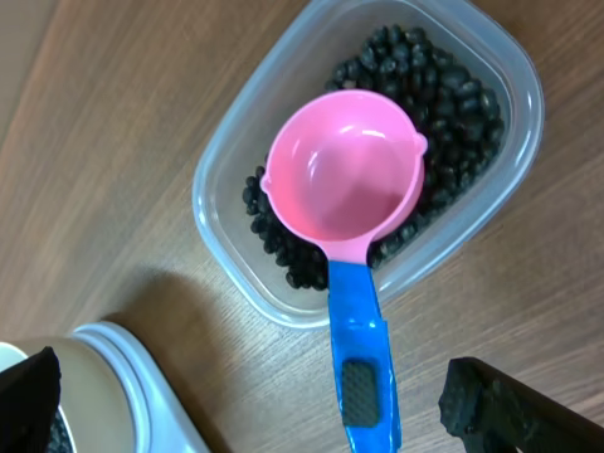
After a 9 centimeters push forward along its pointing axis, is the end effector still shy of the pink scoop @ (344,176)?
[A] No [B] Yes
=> [B]
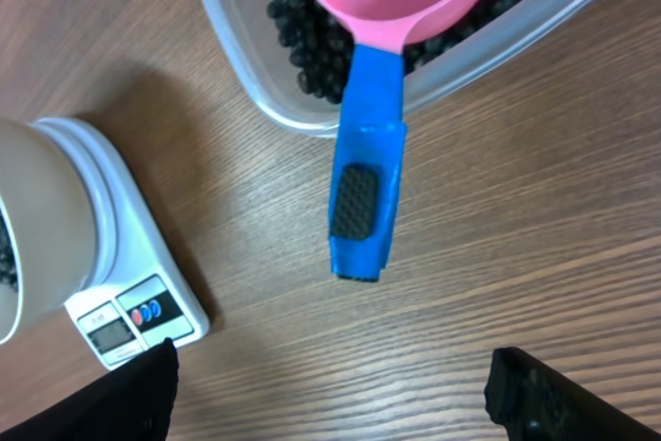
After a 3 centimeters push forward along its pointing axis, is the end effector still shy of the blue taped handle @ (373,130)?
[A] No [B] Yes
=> [B]
